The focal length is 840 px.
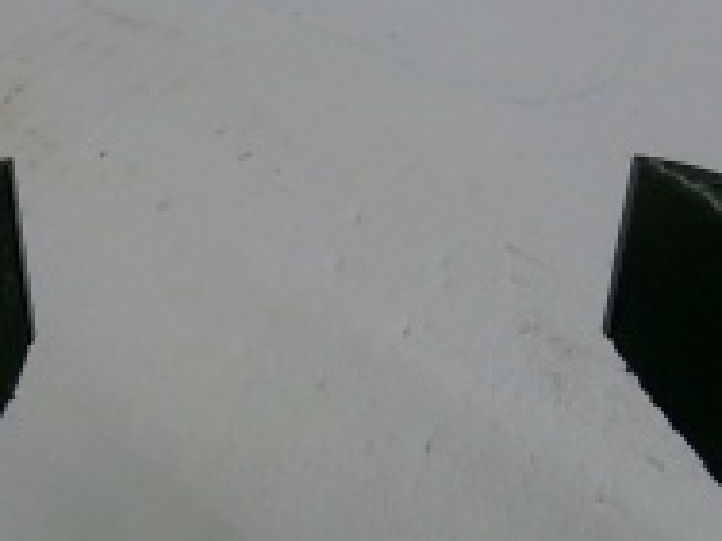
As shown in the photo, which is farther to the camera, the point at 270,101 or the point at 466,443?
the point at 270,101

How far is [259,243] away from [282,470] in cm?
7.1

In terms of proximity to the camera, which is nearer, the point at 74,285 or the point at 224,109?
the point at 74,285

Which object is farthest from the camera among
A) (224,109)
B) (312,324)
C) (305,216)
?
(224,109)

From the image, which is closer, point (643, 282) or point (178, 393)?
point (643, 282)

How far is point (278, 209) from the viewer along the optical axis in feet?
0.795

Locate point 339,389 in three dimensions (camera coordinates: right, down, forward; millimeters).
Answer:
(-6, 28, 201)

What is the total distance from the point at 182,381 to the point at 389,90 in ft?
0.444

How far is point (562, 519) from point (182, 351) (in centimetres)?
9.5

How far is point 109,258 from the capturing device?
22.2cm

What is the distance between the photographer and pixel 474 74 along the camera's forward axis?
297 millimetres

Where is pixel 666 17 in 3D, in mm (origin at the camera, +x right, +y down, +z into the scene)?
(115, -97, 333)

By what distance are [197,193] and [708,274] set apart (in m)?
0.172

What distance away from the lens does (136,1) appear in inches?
12.47

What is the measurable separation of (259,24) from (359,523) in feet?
0.657

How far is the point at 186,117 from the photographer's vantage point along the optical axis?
26.8 centimetres

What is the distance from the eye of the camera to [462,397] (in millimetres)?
203

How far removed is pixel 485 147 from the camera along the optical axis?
269 millimetres

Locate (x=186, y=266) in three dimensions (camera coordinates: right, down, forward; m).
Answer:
(-0.048, -0.001, 0.223)

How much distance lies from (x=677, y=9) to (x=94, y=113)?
0.738ft

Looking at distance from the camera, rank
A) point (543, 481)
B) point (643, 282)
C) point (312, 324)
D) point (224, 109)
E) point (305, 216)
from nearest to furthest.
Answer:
point (643, 282) → point (543, 481) → point (312, 324) → point (305, 216) → point (224, 109)

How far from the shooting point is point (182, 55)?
0.292 meters

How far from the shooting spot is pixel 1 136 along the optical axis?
0.255m
